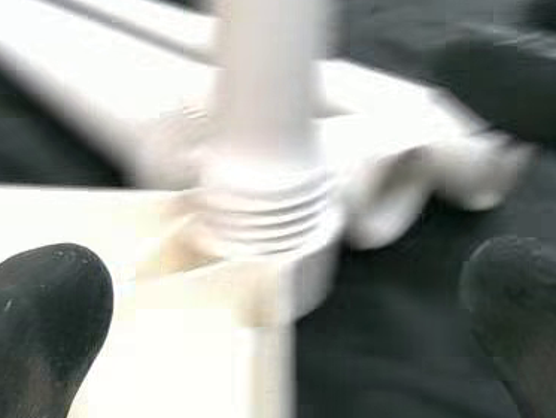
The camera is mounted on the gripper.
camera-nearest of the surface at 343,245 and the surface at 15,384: the surface at 15,384
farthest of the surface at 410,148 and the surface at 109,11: the surface at 109,11
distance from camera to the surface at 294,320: 196mm
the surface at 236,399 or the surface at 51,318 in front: the surface at 51,318
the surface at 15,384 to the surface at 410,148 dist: 190mm
